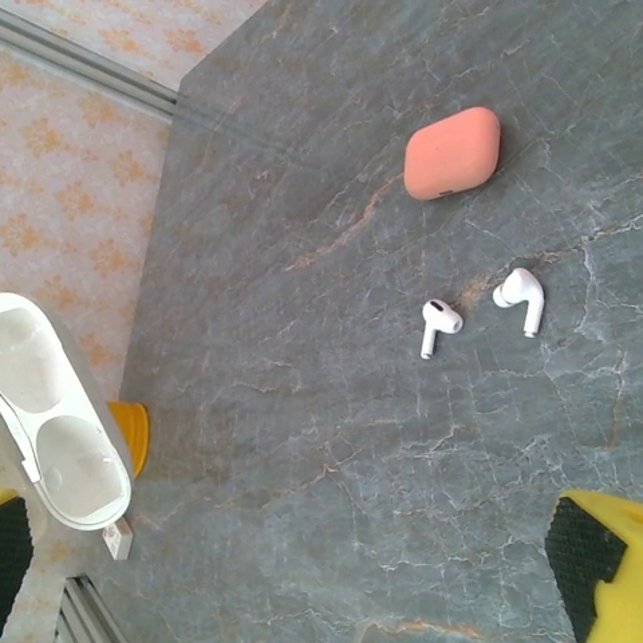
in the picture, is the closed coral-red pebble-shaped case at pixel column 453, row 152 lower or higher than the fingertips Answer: higher
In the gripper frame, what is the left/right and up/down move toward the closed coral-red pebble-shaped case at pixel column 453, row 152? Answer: right 9.2 centimetres, then up 2.8 centimetres
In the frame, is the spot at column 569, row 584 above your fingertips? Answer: no
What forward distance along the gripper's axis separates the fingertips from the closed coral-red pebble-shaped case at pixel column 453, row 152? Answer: 23.0 centimetres
